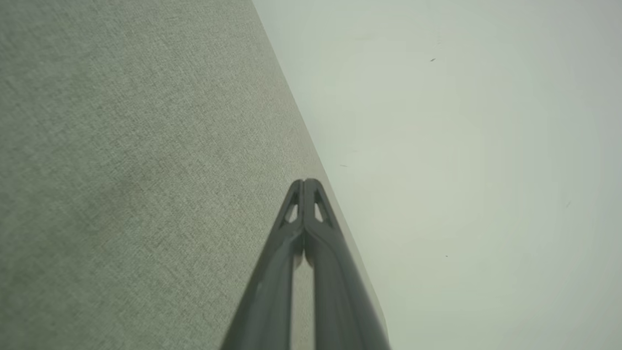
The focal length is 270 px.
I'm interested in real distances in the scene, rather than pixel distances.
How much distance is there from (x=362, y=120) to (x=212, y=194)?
1.558 ft

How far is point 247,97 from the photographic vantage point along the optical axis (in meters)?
0.294

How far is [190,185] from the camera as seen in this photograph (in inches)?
7.26

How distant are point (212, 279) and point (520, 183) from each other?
739mm

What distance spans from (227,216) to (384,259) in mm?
719

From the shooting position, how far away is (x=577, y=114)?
1.741ft

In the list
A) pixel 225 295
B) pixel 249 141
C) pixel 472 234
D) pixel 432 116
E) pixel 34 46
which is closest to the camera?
pixel 34 46

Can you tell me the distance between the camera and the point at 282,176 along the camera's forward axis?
12.32 inches

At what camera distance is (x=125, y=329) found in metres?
0.128

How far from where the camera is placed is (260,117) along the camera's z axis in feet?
1.011

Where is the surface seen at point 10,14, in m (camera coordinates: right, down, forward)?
(-0.139, -0.075, 0.111)

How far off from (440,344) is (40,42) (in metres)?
1.329

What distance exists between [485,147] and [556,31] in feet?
0.804

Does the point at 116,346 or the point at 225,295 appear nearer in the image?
the point at 116,346

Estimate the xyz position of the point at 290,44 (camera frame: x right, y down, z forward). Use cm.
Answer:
(-4.1, -26.4, 54.5)

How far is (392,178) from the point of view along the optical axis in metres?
0.679

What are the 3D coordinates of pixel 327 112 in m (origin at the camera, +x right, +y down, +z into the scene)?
(0.038, -0.140, 0.610)

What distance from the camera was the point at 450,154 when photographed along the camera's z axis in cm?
63.3

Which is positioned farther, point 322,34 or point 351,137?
point 351,137

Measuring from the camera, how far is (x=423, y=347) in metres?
1.058

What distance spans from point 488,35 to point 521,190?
38.2cm

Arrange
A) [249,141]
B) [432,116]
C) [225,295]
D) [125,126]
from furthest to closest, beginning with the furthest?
[432,116]
[249,141]
[225,295]
[125,126]

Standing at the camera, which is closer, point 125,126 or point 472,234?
point 125,126
